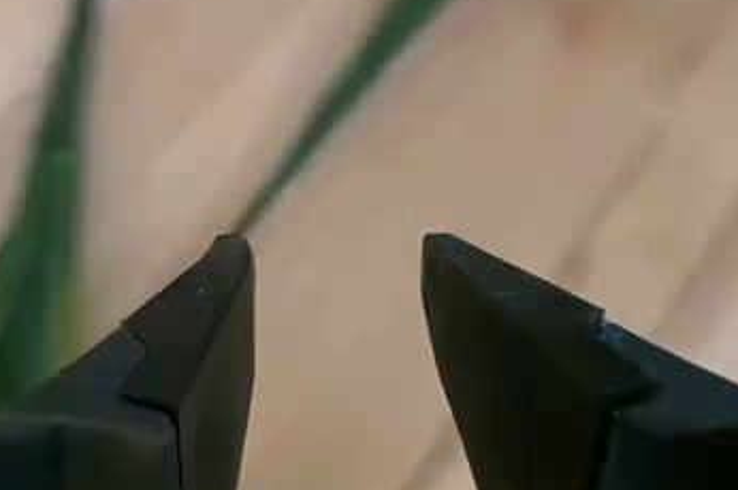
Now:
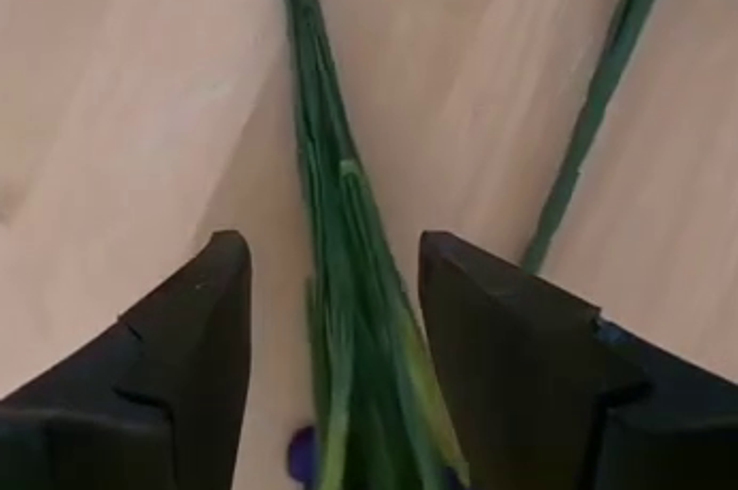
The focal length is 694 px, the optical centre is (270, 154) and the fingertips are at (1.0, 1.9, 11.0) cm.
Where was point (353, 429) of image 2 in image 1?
out of view
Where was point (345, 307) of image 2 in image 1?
[12, 280]
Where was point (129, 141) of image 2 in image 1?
out of view
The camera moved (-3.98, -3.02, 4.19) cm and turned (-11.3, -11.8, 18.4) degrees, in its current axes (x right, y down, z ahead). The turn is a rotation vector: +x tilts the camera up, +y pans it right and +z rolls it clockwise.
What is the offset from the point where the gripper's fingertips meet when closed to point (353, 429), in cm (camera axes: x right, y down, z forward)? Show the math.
Match in image 1: out of view, so can't triangulate
Estimated depth ≈ 17.7 cm
Right of the camera = (x − centre x) × depth / focal length = (353 − 270) × 17.7 / 694 = 2.1 cm
Down from the camera = (y − centre y) × depth / focal length = (429 − 154) × 17.7 / 694 = 7.0 cm
From the fingertips = (right, down, depth) − fingertips = (2.1, 7.0, 17.7) − (1.0, 1.9, 11.0) = (1.1, 5.1, 6.7) cm
Between the fingers? no
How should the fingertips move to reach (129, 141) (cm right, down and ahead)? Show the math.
Match in image 1: out of view, so can't triangulate
Estimated depth ≈ 18.7 cm
Right of the camera = (x − centre x) × depth / focal length = (129 − 270) × 18.7 / 694 = -3.8 cm
Down from the camera = (y − centre y) × depth / focal length = (141 − 154) × 18.7 / 694 = -0.4 cm
From the fingertips = (right, down, depth) − fingertips = (-3.8, -0.4, 18.7) − (1.0, 1.9, 11.0) = (-4.8, -2.3, 7.7) cm
Between the fingers? no
